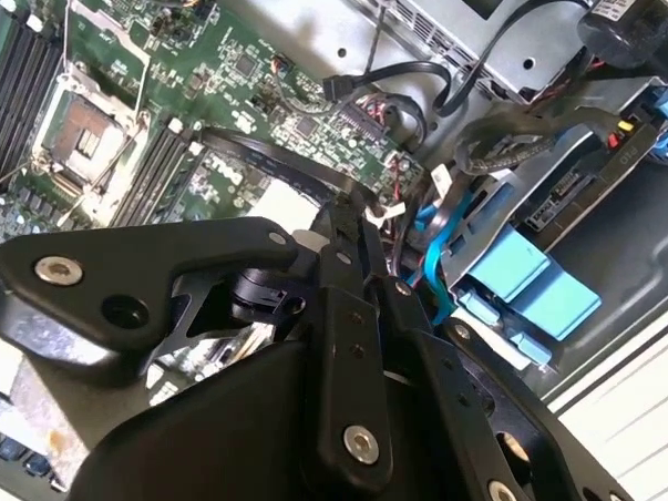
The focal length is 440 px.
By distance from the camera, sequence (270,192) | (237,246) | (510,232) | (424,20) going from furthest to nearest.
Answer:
(270,192) → (424,20) → (510,232) → (237,246)

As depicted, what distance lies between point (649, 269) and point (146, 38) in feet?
1.10

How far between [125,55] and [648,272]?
1.140 feet

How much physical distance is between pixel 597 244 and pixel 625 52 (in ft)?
0.35

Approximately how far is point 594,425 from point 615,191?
23.8cm

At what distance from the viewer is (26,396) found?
0.07 m

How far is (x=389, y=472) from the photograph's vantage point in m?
0.06

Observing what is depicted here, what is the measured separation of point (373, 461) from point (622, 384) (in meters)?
0.40

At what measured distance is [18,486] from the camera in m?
0.28

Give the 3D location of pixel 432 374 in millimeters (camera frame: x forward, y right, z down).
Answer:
(85, 19, 24)

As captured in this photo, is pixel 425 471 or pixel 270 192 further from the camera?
pixel 270 192

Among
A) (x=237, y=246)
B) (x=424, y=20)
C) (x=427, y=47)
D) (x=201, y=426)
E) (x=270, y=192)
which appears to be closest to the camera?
(x=201, y=426)

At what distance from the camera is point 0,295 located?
6.3 centimetres

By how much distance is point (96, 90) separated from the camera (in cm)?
31.3

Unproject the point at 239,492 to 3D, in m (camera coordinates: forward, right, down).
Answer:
(0.057, -0.012, 0.032)

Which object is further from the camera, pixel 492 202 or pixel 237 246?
pixel 492 202

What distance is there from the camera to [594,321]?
20.6cm

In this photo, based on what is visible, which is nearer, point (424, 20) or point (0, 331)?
point (0, 331)

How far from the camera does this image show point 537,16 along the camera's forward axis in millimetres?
201

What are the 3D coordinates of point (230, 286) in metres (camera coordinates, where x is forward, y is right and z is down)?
(0.104, -0.025, 0.009)

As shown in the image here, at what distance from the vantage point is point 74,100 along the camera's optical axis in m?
0.32

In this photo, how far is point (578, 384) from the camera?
0.19 meters
